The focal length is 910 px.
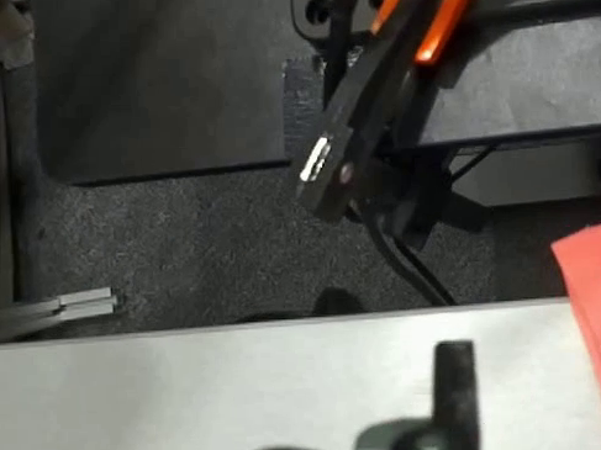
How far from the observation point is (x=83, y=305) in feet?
4.581

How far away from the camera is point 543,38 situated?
0.400 meters

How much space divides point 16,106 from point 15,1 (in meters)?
0.162

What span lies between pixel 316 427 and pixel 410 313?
2.88 inches

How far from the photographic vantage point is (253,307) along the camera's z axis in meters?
1.325

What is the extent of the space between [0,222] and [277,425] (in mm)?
1122

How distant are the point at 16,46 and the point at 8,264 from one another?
351mm

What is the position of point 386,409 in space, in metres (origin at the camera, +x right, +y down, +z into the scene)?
(0.041, 0.087, 0.422)

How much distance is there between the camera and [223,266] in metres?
1.352

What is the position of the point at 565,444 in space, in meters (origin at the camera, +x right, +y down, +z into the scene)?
(0.117, 0.097, 0.385)

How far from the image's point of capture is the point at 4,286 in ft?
4.798

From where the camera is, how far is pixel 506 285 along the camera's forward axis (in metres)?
1.113

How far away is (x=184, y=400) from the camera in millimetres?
472

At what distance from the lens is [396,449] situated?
123 millimetres

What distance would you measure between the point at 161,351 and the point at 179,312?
905 mm

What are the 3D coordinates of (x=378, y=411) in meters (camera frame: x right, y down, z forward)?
(0.037, 0.088, 0.423)

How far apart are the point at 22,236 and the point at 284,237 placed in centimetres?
45.7

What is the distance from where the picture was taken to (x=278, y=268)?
131.2 cm
